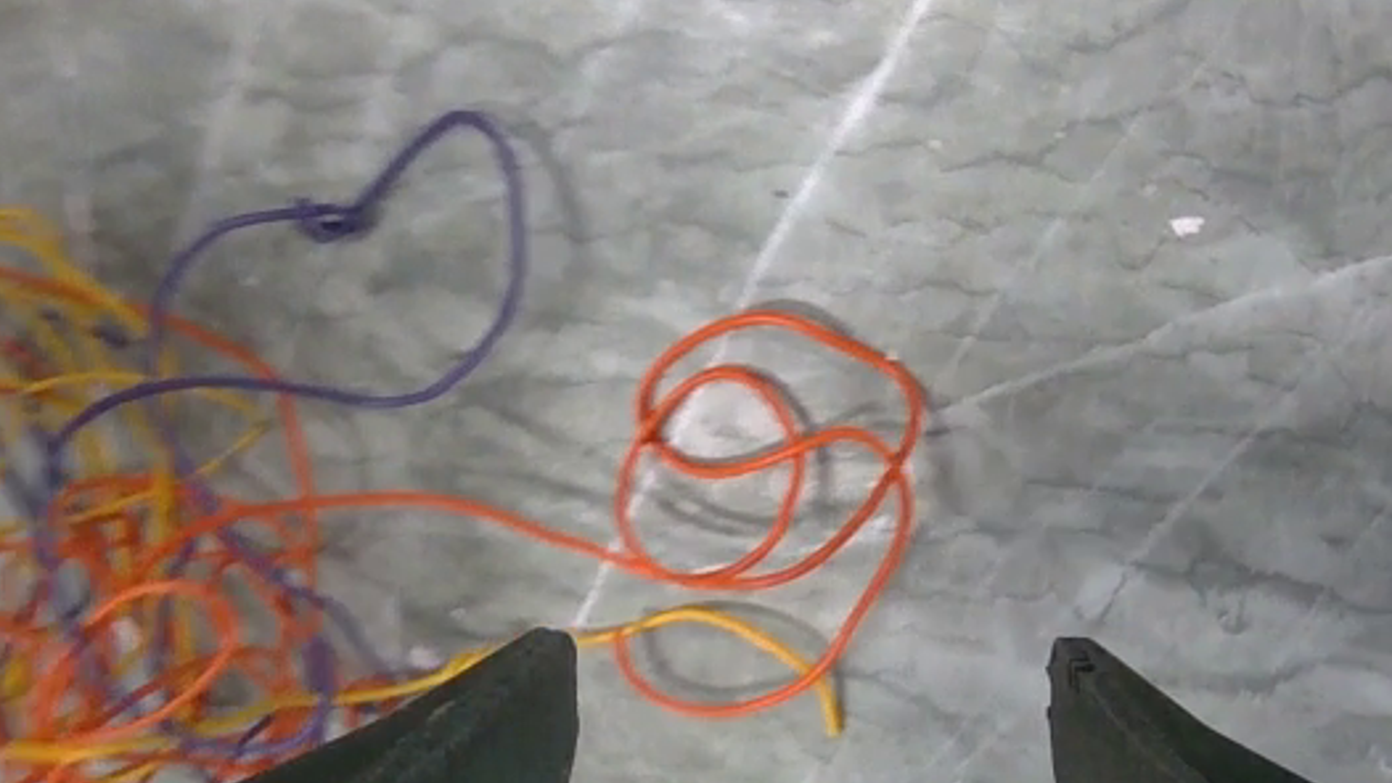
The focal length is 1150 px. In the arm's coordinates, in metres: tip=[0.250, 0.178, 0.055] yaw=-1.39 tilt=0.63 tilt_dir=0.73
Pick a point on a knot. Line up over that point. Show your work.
Knot: at (337, 223)
Going straight down, the gripper lands at: (920, 532)
Gap right in the picture ≈ -0.111 m
Gap up in the picture ≈ 0.048 m
Picture right, in the arm's axes = (cos(yaw), sin(yaw)) = (cos(-1.39), sin(-1.39)) = (0.180, -0.984)
Picture up, in the arm's axes = (-sin(yaw), cos(yaw)) = (0.984, 0.180)
Move = gap right × picture right + gap up × picture up = -0.111 × (0.180, -0.984) + 0.048 × (0.984, 0.180) = (0.027, 0.118) m
Goal = tip + move = (0.250, 0.178) + (0.027, 0.118) = (0.277, 0.296) m
Length of the move = √(0.027² + 0.118²) = 0.121 m
Lined up already (within 0.02 m)? 0.121 ≥ 0.02, so no
